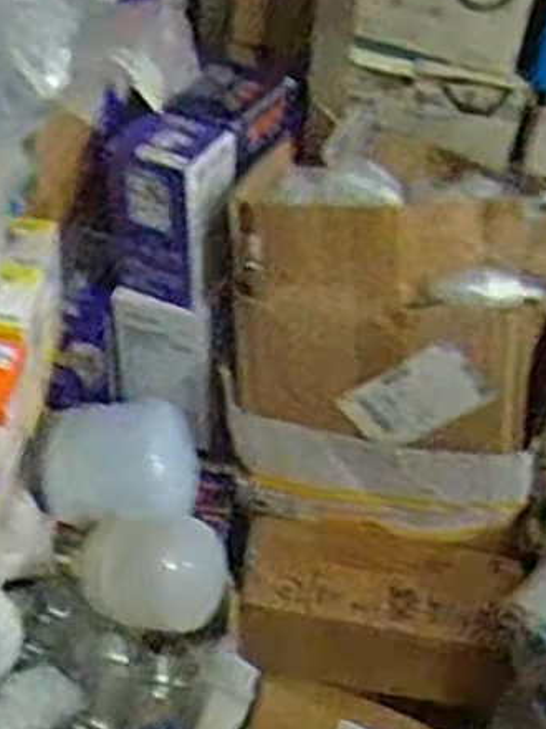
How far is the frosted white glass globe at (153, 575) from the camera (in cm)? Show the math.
Opposite edges: (77, 575), (230, 575)
Real size: about 13.6 cm
Size in the image = 230 - 77 = 153 px
Focal length: about 1120 px
Depth = focal length * real size / size in the image = 1120 * 13.6 / 153 = 99.6 cm
